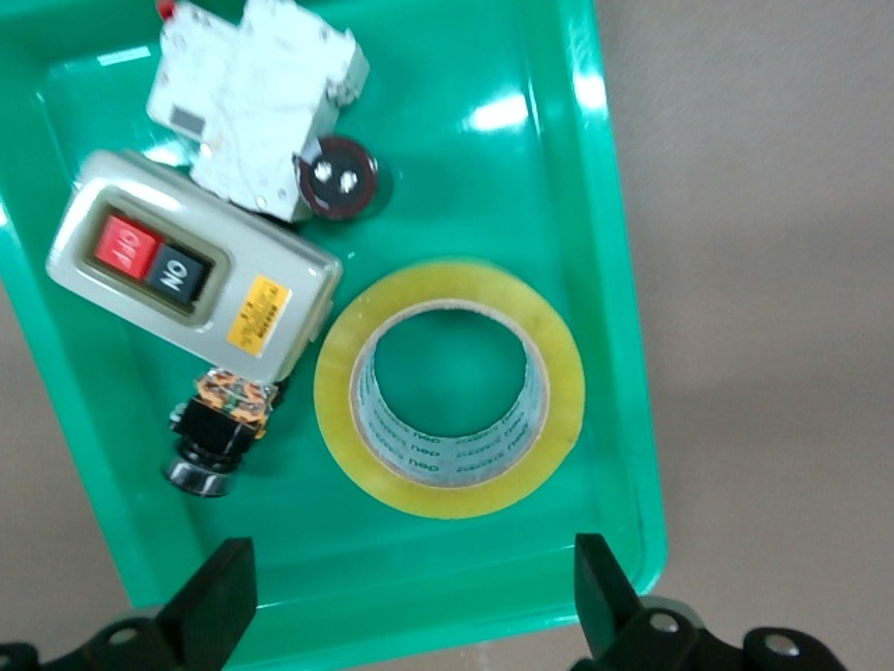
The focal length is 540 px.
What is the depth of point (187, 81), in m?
0.21
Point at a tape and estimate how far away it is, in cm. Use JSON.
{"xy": [429, 475], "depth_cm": 24.3}
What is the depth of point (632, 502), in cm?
26.3
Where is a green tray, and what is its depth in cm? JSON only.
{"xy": [482, 108], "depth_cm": 24.2}
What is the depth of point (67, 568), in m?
0.30
